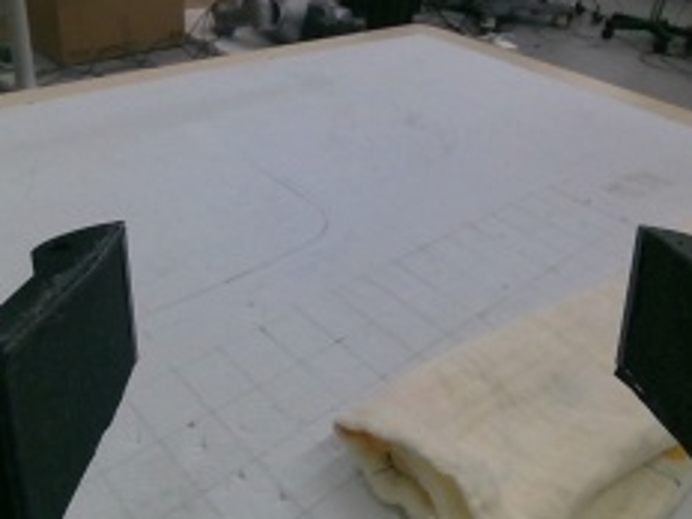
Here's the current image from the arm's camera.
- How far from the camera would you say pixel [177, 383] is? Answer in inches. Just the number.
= 8.9
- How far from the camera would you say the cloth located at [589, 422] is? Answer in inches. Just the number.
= 8.3
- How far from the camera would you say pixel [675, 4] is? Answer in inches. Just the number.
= 141.2
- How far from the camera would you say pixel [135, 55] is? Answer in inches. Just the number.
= 94.8
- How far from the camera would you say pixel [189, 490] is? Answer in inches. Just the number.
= 7.6
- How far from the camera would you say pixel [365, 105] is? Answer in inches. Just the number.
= 18.3
